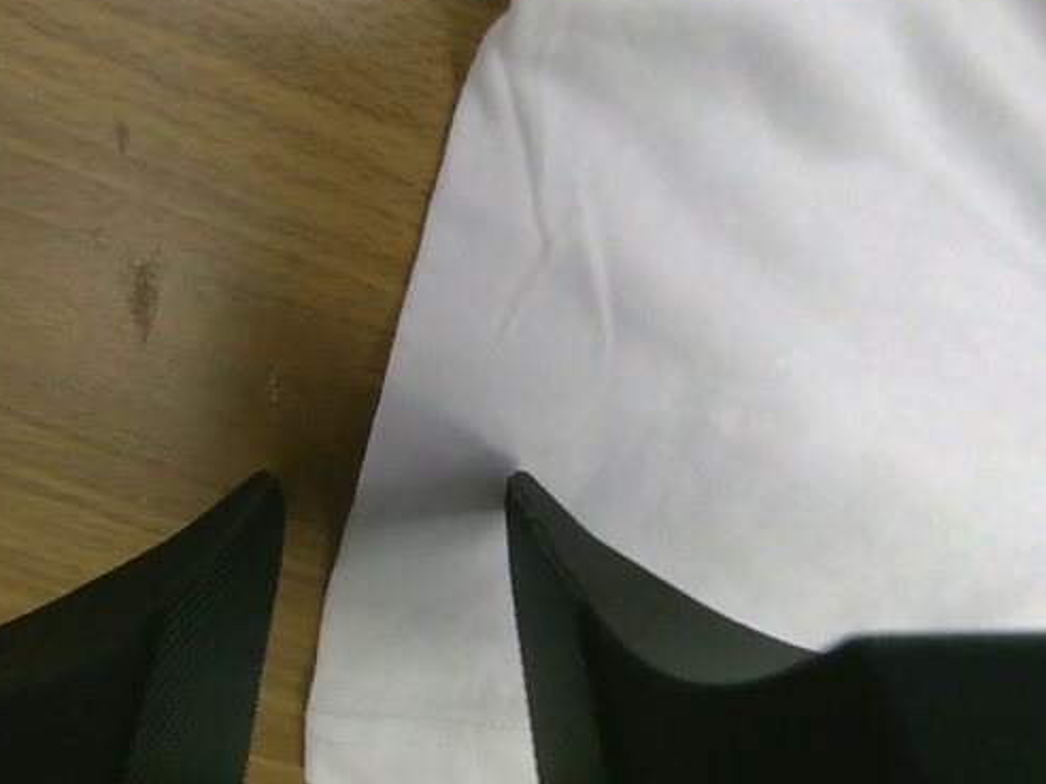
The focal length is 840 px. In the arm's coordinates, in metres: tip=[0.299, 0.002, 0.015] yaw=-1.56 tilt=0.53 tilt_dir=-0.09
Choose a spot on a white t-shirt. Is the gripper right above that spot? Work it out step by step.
White t-shirt: pixel (755, 285)
Where the gripper would land: (388, 479)
Gap right in the picture ~ 0.063 m
Gap up in the picture ~ 0.036 m
Picture right, in the arm's axes = (cos(yaw), sin(yaw)) = (cos(-1.56), sin(-1.56)) = (0.011, -1.000)
Picture up, in the arm's axes = (-sin(yaw), cos(yaw)) = (1.000, 0.011)
Move = gap right * picture right + gap up * picture up = 0.063 * (0.011, -1.000) + 0.036 * (1.000, 0.011) = (0.037, -0.063) m
Target = tip + move = (0.299, 0.002) + (0.037, -0.063) = (0.336, -0.061) m
Length of the move = sqrt(0.037**2 + (-0.063)**2) = 0.073 m
Lined up (within 0.02 m)? 0.073 >= 0.02, so no
